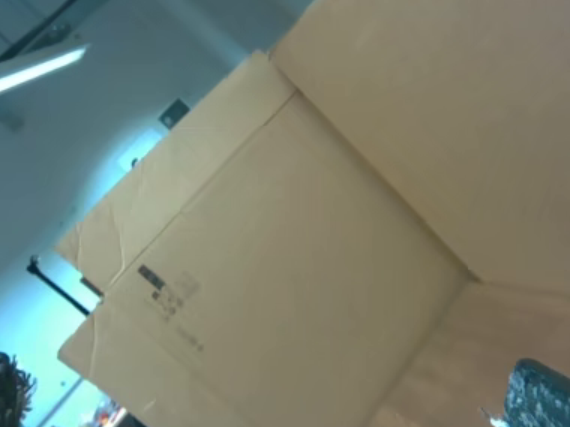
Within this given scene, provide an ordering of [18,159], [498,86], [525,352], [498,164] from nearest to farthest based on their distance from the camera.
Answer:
[498,86] → [498,164] → [525,352] → [18,159]

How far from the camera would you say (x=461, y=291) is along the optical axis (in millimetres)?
1294

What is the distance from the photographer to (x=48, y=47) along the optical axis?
11.365ft

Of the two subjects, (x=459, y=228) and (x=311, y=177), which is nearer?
(x=459, y=228)

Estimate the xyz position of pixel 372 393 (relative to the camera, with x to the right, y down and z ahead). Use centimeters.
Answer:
(21.4, 44.0, 120.7)

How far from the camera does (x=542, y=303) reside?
40.55 inches

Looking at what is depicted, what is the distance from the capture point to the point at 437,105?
0.773m

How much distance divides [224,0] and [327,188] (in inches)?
146.16

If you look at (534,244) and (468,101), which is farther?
(534,244)

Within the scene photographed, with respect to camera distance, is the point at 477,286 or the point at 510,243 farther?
the point at 477,286

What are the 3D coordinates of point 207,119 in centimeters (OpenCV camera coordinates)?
(-18.5, -22.6, 115.5)

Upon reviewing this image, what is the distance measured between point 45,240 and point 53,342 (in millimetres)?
790

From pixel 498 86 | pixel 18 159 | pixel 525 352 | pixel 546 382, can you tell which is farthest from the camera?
pixel 18 159

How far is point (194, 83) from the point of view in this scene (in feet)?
13.846

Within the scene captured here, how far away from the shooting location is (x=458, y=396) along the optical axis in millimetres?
1027

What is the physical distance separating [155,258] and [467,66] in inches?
28.81

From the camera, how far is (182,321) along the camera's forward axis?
1.069 m

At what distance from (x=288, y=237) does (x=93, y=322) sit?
473 mm

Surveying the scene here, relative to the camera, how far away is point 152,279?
41.58 inches

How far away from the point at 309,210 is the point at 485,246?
407 mm

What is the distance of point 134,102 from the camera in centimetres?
404.8

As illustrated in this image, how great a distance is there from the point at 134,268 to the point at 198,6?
3.811m

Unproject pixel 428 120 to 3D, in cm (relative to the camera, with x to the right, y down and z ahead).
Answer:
(24.0, -15.7, 82.1)
